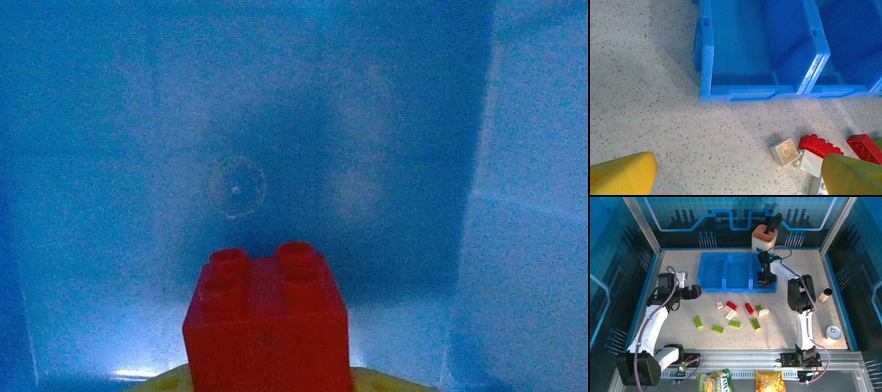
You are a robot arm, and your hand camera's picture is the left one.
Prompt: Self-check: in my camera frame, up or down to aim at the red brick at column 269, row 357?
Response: up

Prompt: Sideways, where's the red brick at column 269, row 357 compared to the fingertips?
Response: left 0.2 cm

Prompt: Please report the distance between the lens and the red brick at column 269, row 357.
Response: 7.7 cm

